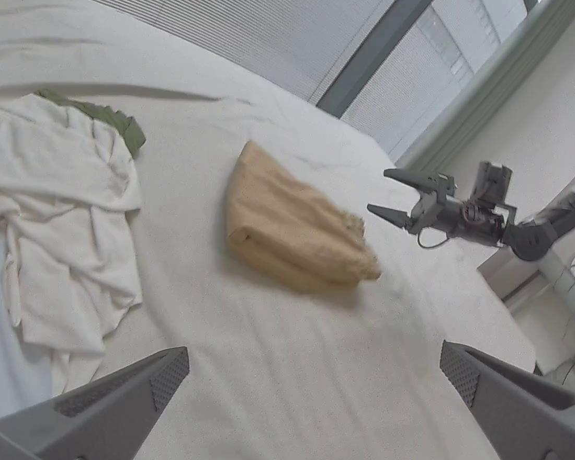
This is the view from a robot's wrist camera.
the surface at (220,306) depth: 0.276 metres.
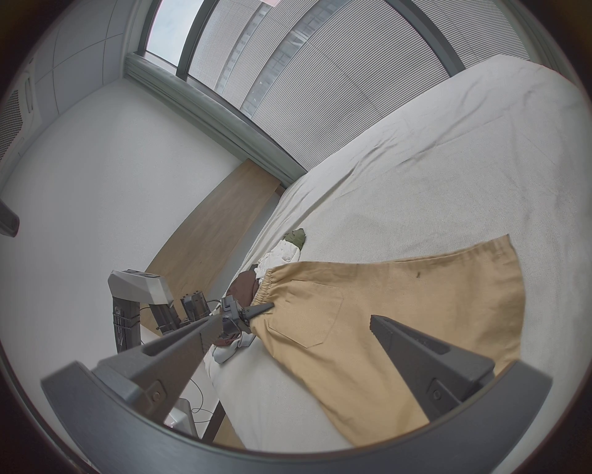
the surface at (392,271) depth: 0.224 metres.
